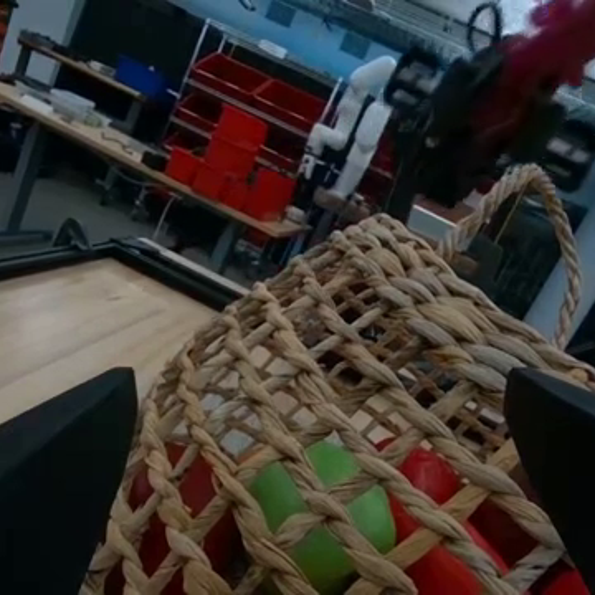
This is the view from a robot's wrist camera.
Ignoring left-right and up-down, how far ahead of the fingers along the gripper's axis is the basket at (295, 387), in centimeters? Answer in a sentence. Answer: The along-axis distance from the fingertips to the basket at (295, 387) works out to 5.6 centimeters.
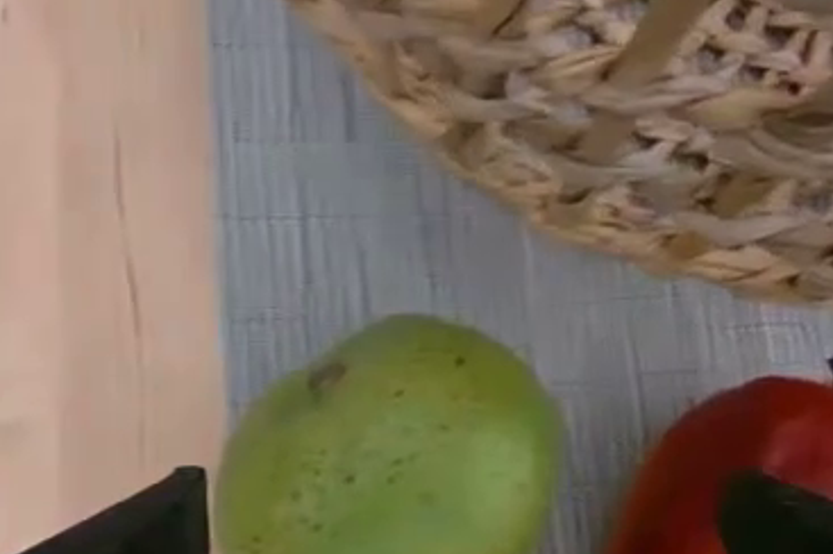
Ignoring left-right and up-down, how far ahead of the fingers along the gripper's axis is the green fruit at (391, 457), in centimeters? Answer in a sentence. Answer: The along-axis distance from the fingertips to the green fruit at (391, 457) works out to 2.9 centimeters.
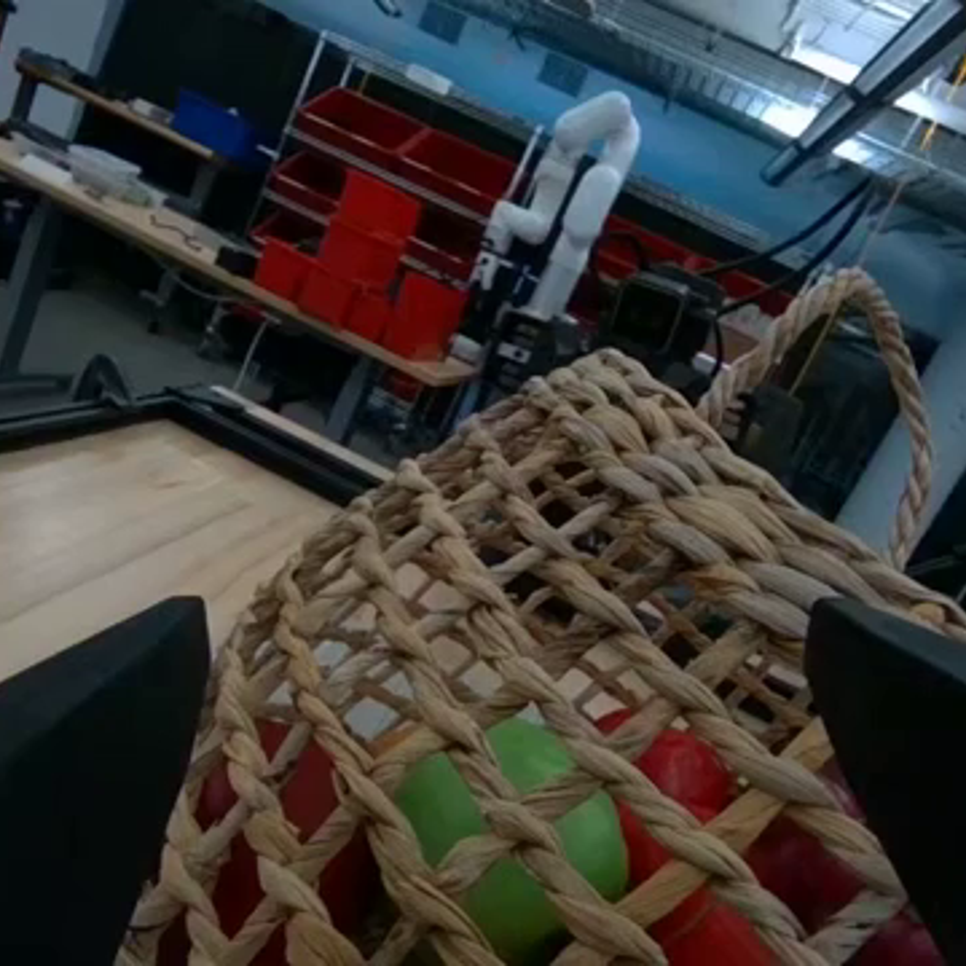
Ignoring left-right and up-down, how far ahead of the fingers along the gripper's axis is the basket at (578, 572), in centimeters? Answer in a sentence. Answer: The along-axis distance from the fingertips to the basket at (578, 572) works out to 7.6 centimeters.
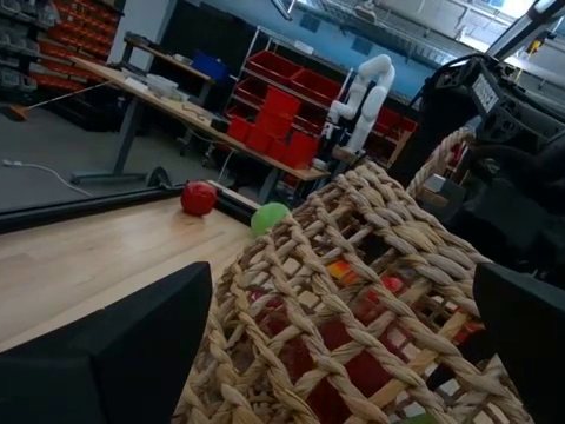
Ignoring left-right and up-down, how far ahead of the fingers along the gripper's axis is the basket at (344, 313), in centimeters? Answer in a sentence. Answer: The along-axis distance from the fingertips to the basket at (344, 313) works out to 4.1 centimeters.
